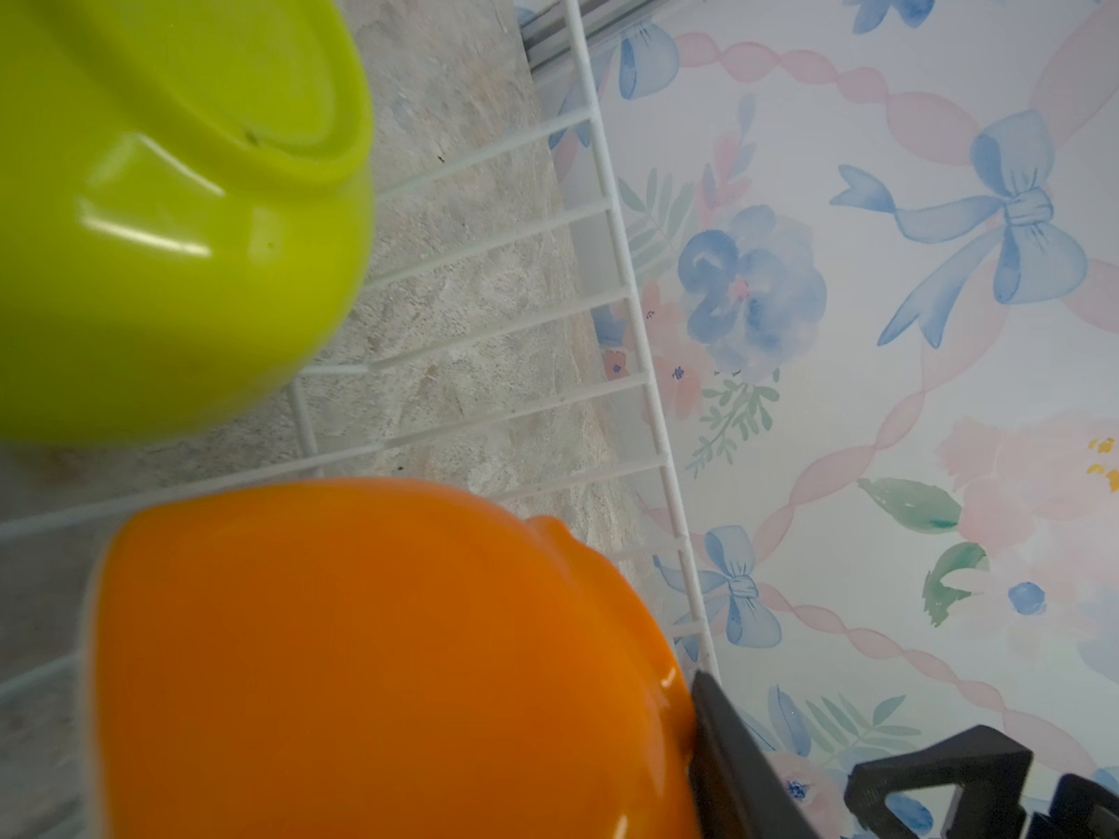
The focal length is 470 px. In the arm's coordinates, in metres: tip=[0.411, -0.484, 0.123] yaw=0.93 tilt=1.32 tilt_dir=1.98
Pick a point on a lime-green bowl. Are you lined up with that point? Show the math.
Lime-green bowl: at (153, 211)
Where the gripper would land if lowered vertically: (259, 714)
Offset right in the picture ≈ -0.085 m
Offset up in the picture ≈ 0.056 m
Picture right, in the arm's axes = (cos(yaw), sin(yaw)) = (cos(0.93), sin(0.93)) = (0.598, 0.802)
Picture up, in the arm's axes = (-sin(yaw), cos(yaw)) = (-0.802, 0.598)
Move = offset right × picture right + offset up × picture up = -0.085 × (0.598, 0.802) + 0.056 × (-0.802, 0.598) = (-0.096, -0.035) m
New position = tip + move = (0.411, -0.484) + (-0.096, -0.035) = (0.315, -0.519) m
Distance to move = √((-0.096)² + (-0.035)²) = 0.102 m
Lined up (within 0.02 m)? 0.102 ≥ 0.02, so no
